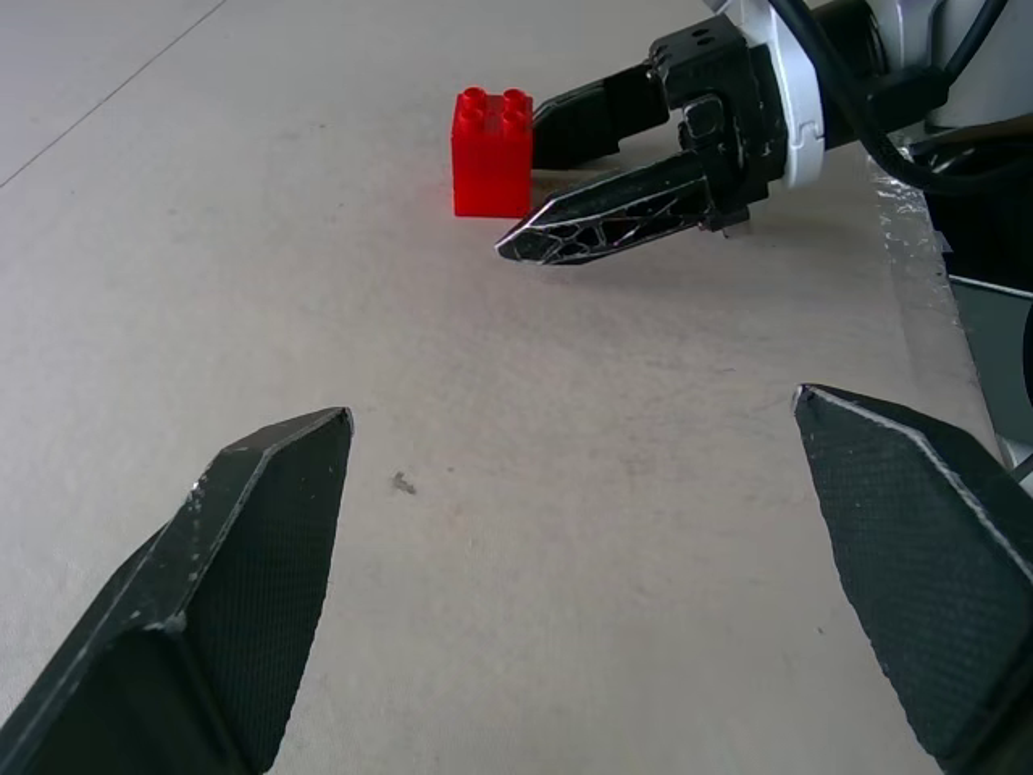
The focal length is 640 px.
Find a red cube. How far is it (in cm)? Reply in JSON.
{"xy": [493, 149], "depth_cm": 23.8}
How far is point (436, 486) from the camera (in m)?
0.187
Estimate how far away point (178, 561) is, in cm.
6.2
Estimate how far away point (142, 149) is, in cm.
30.2
